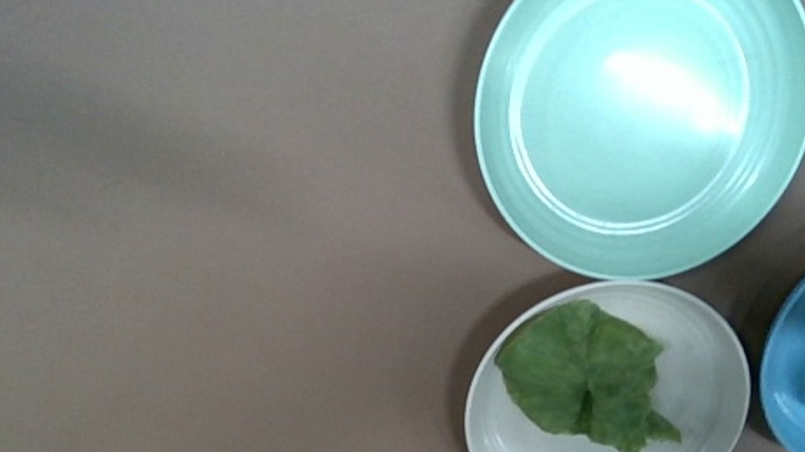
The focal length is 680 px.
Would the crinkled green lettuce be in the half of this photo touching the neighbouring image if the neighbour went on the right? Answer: yes
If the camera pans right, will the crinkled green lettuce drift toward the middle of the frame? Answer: yes
